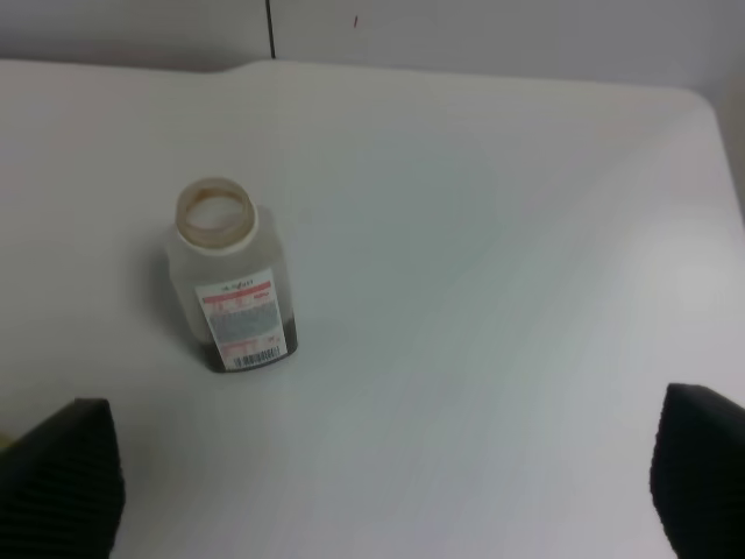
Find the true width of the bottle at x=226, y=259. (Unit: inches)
2.4 inches
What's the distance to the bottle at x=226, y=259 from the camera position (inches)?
13.8 inches
